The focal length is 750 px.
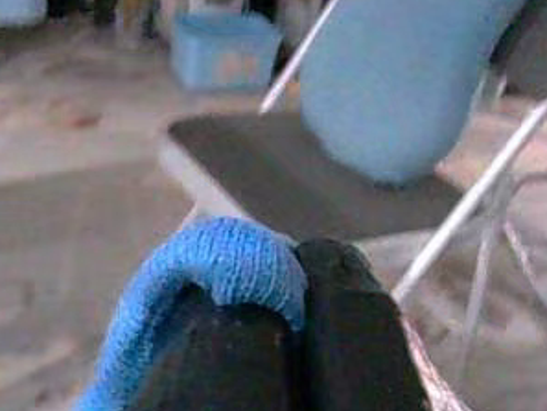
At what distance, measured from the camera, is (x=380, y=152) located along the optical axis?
0.998 meters

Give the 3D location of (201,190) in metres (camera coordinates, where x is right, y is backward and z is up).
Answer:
(-0.092, -0.945, 0.018)

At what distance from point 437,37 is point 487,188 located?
0.216 metres

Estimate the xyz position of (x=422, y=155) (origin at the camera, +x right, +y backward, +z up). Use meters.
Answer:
(0.188, -0.974, 0.062)

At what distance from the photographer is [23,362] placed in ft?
3.649

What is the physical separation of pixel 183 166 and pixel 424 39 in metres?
0.350

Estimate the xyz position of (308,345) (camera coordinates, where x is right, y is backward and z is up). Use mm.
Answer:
(3, -72, -14)

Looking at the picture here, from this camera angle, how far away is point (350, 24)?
1.068 meters

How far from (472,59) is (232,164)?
0.324 metres

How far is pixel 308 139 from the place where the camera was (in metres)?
1.084

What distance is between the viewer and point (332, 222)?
2.942 ft

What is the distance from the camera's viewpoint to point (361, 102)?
3.362 feet

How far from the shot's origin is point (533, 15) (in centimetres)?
89.9

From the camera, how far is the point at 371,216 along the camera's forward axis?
0.922 meters

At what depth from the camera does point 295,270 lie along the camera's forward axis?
0.079m
